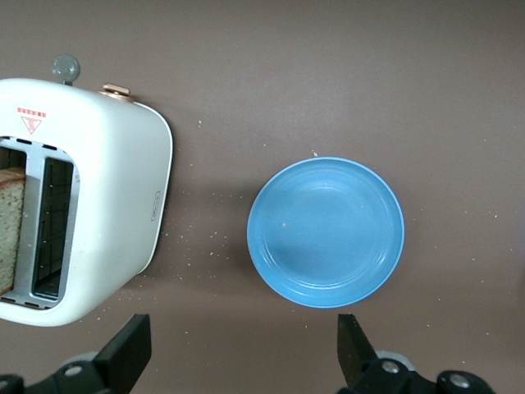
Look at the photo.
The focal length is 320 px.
Toward the blue plate seen at 326,226, the toaster must move in the image in this vertical direction: down.
To avoid the blue plate seen at 326,226, the gripper should sidestep left.
the toaster is the destination; in depth from the camera, the blue plate seen at 326,226 goes closer
For horizontal centring in the image, the toaster has to move to the right.
